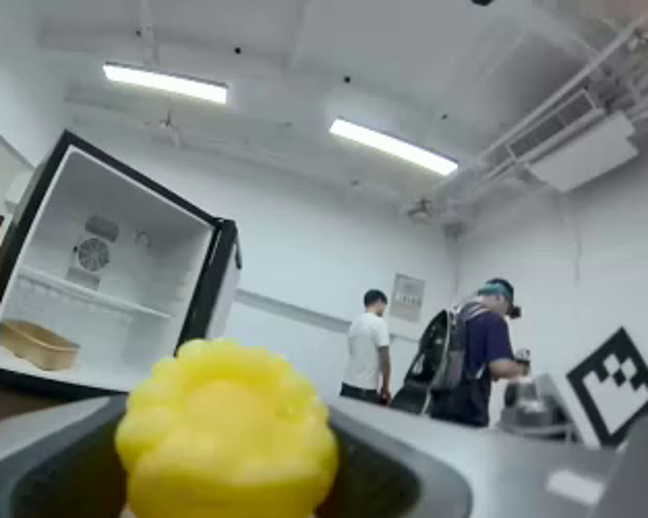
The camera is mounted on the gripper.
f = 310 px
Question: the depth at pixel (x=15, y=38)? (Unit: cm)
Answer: 167.1 centimeters

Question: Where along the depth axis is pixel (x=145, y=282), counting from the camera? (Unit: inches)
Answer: 30.0 inches

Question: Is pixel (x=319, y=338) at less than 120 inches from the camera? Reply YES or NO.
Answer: NO

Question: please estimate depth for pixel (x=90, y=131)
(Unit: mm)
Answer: 3282 millimeters

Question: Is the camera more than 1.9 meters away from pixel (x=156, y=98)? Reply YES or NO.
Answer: YES

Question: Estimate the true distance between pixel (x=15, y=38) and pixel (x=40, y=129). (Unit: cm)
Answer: 126.5 centimeters

